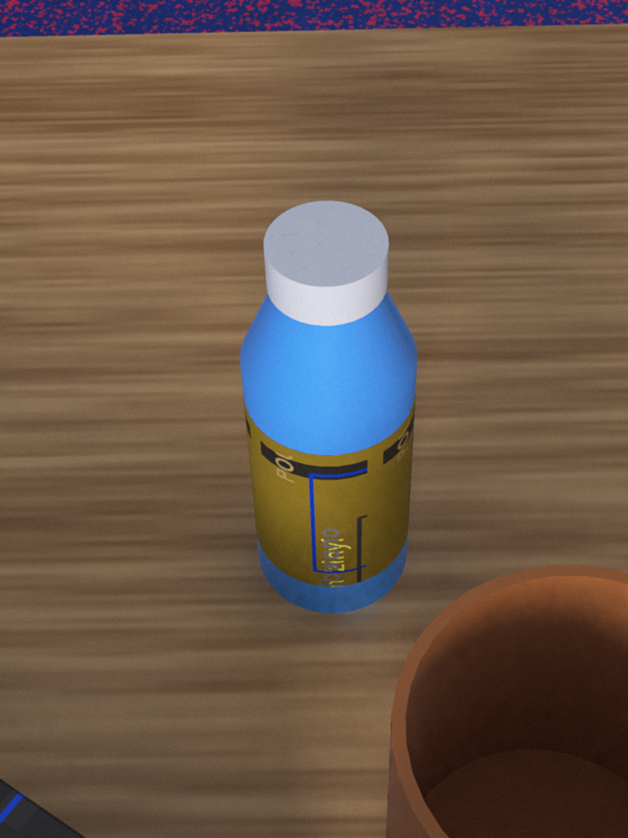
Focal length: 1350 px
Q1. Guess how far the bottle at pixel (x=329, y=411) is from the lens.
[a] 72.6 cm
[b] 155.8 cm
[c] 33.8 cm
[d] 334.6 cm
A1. [c]

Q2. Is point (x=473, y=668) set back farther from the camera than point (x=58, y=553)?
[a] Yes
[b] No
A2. [b]

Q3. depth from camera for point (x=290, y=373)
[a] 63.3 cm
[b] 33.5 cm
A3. [b]

